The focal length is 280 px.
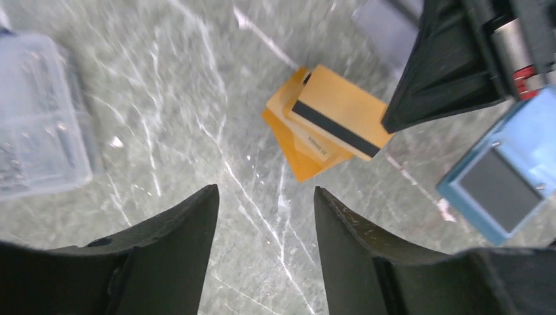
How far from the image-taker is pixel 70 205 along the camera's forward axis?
0.973 feet

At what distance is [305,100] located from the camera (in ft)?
0.80

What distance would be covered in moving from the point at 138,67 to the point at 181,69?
0.04 metres

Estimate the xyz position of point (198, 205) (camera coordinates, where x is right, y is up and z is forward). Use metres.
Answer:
(-0.031, -0.018, 0.112)

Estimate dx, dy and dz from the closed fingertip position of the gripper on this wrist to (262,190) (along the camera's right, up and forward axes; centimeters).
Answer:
(-1.0, -1.6, 15.3)

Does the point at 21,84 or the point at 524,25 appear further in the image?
the point at 21,84

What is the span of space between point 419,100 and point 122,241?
208mm

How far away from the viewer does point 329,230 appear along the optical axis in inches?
4.23

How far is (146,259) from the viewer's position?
6.8cm

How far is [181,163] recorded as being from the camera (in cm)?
29.5

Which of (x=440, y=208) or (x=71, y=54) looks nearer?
(x=71, y=54)

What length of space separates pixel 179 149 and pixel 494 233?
13.95 inches

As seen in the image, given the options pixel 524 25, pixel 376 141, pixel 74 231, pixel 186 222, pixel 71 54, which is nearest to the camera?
pixel 186 222

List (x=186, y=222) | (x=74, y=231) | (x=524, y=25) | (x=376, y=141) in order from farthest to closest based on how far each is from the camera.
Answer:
(x=74, y=231) > (x=376, y=141) > (x=524, y=25) > (x=186, y=222)

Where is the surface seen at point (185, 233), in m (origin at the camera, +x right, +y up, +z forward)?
(-0.031, -0.025, 0.096)

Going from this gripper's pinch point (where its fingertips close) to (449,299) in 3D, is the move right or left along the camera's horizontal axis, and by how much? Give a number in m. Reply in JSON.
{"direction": "right", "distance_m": 0.030}

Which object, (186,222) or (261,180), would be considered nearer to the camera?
(186,222)

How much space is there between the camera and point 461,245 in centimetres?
31.9

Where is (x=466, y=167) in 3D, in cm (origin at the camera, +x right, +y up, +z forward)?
(20.0, -0.8, 29.7)

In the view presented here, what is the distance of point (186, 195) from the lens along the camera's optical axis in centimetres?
30.0

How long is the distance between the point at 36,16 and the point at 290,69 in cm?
25.1

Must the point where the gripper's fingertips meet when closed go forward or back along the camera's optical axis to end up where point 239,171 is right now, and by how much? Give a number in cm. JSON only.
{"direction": "forward", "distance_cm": 14.9}

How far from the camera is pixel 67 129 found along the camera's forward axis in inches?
10.04

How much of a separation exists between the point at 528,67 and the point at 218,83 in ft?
0.79

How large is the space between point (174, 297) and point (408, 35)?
30.7 cm

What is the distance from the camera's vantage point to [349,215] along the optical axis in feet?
0.34

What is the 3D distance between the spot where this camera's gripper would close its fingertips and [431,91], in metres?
0.14
